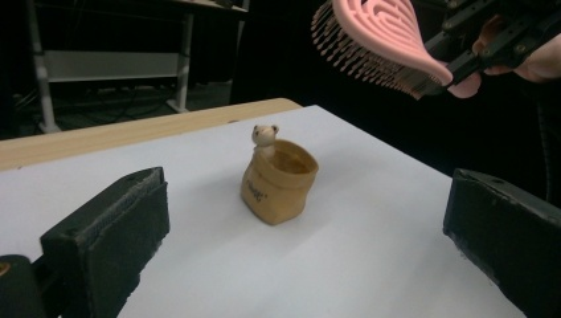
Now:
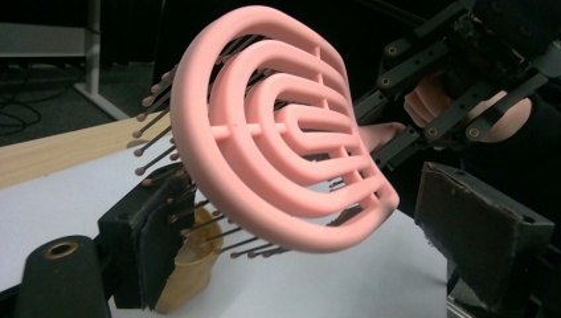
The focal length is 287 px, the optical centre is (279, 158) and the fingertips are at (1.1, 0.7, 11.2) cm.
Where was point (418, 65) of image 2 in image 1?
[474, 10]
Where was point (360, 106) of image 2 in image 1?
[429, 43]
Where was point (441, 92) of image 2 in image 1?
[497, 31]
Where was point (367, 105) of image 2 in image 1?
[434, 41]
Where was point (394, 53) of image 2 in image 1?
[455, 5]
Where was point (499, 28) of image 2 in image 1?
out of view
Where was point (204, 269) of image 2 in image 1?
[303, 187]
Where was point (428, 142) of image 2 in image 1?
[483, 60]
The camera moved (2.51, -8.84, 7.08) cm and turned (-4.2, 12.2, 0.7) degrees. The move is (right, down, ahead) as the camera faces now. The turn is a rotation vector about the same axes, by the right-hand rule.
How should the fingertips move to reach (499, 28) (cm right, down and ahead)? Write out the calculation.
In image 1: out of view, so can't triangulate
Depth: about 15.8 cm
Right of the camera: about 12.3 cm
Down from the camera: about -7.2 cm
From the fingertips = (right, down, depth) - fingertips = (12.3, -7.2, 15.8) - (1.1, 0.7, 11.2) = (11.2, -7.9, 4.6) cm
Would closing now pinch that exact spot? no
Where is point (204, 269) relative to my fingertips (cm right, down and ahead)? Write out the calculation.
In image 1: (303, 187)
Lens distortion: small
Corrected for the turn = (303, 187) rotated by (4.2, -12.2, -0.7) degrees = (242, 166)
Shift in y = 166 - 269 = -103 px
Pixels from centre = 166 - 158 = 8 px
Depth = (focal length * move down - pixels from centre * move ahead) / shift = (287 * (-8.84) - 8 * 7.08) / (-103) = (-2537.08 - 56.64) / (-103) = -2593.72 / (-103) = 25.2 cm
Right of the camera = (x - centre x) * depth / focal length = (204 - 279) * 25.2 / 287 = -6.6 cm
Down from the camera = (y - centre y) * depth / focal length = (269 - 158) * 25.2 / 287 = 9.7 cm
From the fingertips = (right, down, depth) - fingertips = (-6.6, 9.7, 25.2) - (1.1, 0.7, 11.2) = (-7.7, 9.0, 14.0) cm
Would closing now pinch that exact spot? no
